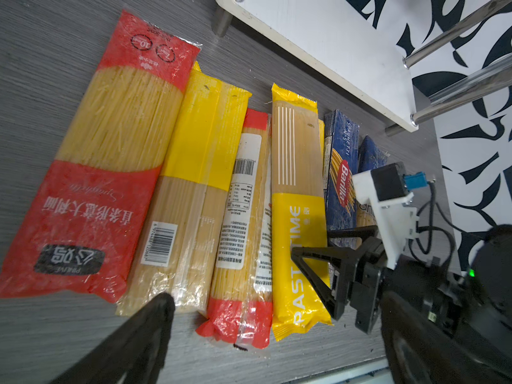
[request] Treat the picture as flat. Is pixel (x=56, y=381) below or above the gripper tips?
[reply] In the picture, pixel (x=56, y=381) is below the gripper tips.
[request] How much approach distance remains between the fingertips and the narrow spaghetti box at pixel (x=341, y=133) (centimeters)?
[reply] 33.1 cm or so.
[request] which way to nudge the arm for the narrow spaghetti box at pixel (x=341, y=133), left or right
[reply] Going by the photo, right.
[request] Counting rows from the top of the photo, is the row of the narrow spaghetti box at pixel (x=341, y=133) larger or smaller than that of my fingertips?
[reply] The row number is smaller for the narrow spaghetti box at pixel (x=341, y=133).
